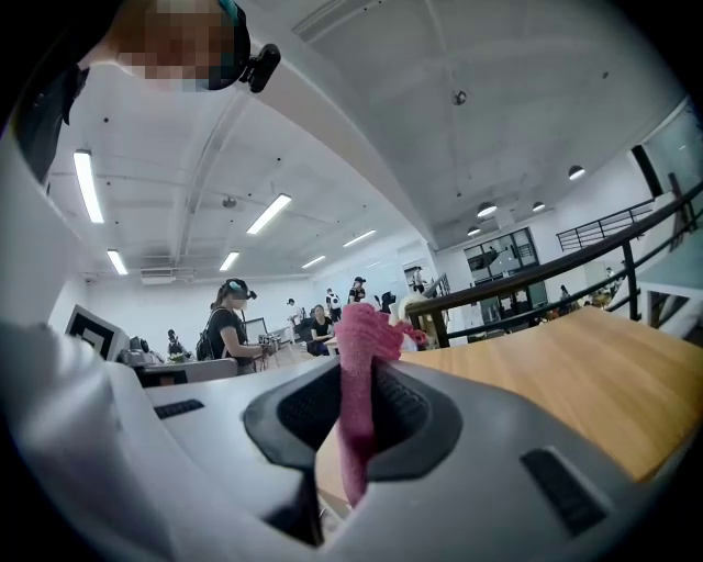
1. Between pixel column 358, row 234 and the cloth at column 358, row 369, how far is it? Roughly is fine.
approx. 5.7 metres
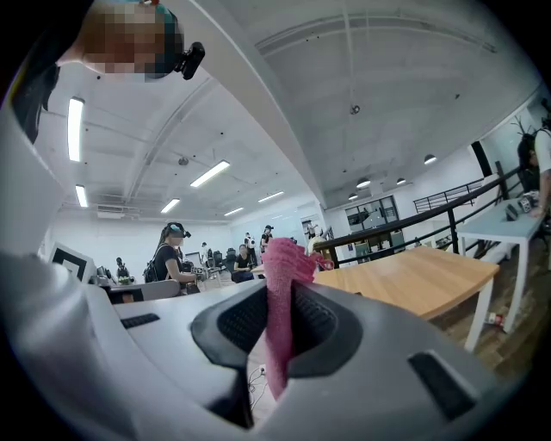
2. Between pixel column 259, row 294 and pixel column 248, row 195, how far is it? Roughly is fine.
approx. 6.1 metres
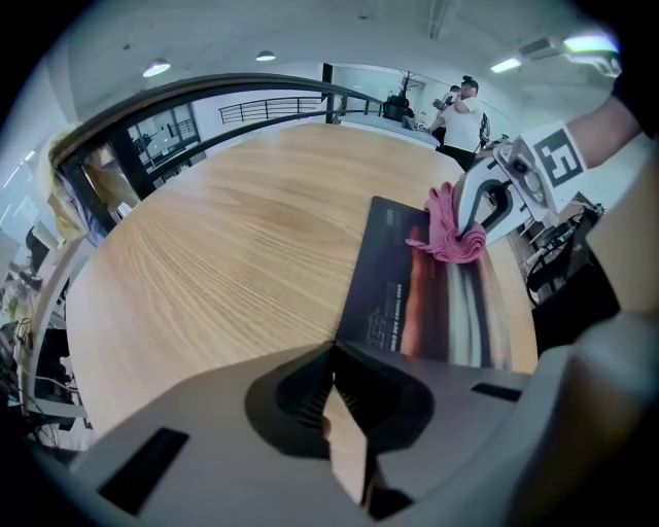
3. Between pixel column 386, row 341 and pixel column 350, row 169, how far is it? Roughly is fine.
approx. 0.3 metres
